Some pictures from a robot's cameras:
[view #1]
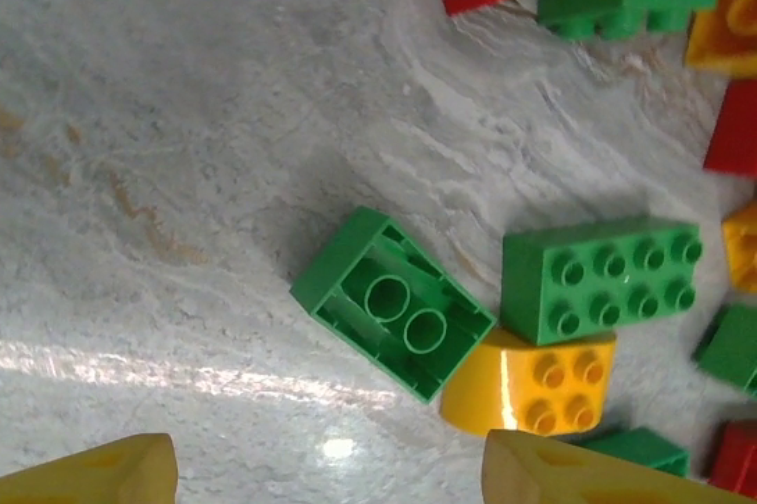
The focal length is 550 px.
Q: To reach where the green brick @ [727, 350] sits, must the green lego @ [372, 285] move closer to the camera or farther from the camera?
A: Farther
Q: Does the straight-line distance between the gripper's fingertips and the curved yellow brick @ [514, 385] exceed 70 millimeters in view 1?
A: Yes
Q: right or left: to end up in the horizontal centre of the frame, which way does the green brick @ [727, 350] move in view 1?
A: Left
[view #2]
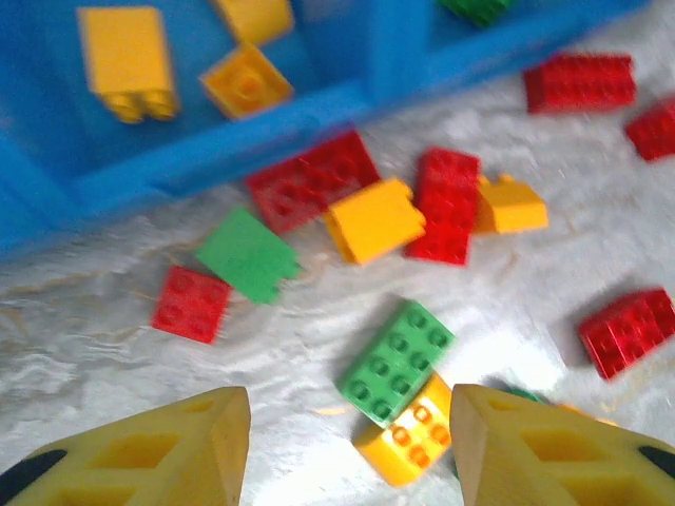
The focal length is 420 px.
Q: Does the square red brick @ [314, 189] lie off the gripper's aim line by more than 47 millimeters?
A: No
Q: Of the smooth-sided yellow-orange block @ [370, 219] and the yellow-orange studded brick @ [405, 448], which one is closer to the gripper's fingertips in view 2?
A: The smooth-sided yellow-orange block
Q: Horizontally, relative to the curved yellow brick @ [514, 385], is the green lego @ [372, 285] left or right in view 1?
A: Left
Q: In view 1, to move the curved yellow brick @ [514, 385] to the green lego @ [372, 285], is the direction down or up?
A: Up
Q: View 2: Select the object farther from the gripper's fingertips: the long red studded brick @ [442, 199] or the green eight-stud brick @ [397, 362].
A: The long red studded brick
